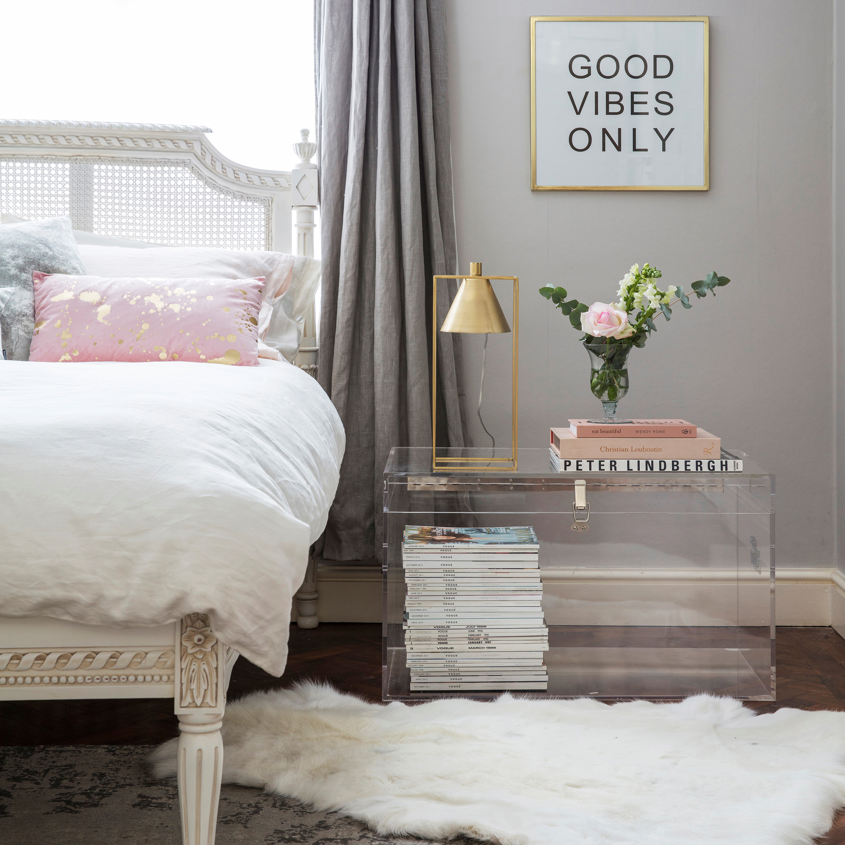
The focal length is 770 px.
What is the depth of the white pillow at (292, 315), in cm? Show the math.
Edges: (313, 258), (283, 356)
True span: about 29.7 cm
Span in pixels = sqrt((313 - 283)^2 + (356 - 258)^2) = 102 px
Distance = focal length * true span / span in pixels = 770 * 29.7 / 102 = 224.2 cm
